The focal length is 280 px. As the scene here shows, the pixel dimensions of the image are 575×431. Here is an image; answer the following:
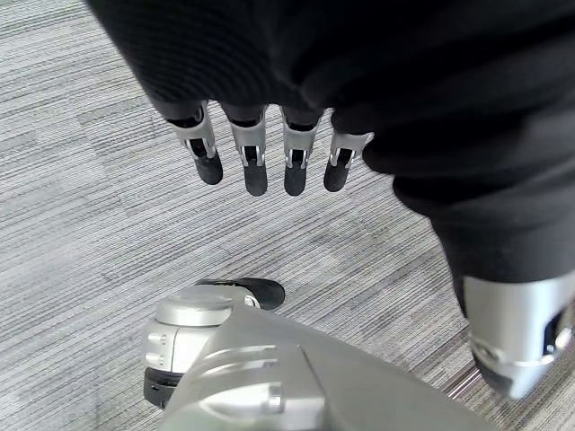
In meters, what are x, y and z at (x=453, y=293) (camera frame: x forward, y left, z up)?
(0.615, -0.347, -0.134)

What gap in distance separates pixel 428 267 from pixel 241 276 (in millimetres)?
401

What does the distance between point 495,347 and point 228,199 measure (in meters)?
0.51

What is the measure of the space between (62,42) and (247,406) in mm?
700

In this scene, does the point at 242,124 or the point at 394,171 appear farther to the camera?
the point at 242,124

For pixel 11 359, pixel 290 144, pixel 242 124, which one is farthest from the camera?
pixel 11 359

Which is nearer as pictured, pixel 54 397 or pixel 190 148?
pixel 190 148

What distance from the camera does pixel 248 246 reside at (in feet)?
1.78

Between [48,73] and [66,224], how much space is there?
0.27 metres

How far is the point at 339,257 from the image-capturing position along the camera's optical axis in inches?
22.77

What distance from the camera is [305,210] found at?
1.898 feet

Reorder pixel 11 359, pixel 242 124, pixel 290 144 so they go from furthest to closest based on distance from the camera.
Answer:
1. pixel 11 359
2. pixel 290 144
3. pixel 242 124

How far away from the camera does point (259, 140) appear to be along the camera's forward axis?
0.16 meters

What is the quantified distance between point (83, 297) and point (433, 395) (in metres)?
0.55

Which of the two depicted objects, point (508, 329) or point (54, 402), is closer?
point (508, 329)

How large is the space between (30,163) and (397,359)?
2.488 feet

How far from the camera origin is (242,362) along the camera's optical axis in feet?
0.36

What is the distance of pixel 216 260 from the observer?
0.53m

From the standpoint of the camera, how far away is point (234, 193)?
1.805 feet

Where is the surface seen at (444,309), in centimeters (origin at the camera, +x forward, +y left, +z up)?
(60.6, -32.3, -16.7)

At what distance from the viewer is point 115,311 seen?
18.83 inches

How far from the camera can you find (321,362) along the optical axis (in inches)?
4.35

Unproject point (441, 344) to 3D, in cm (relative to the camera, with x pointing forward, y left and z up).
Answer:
(59.2, -30.9, -23.6)
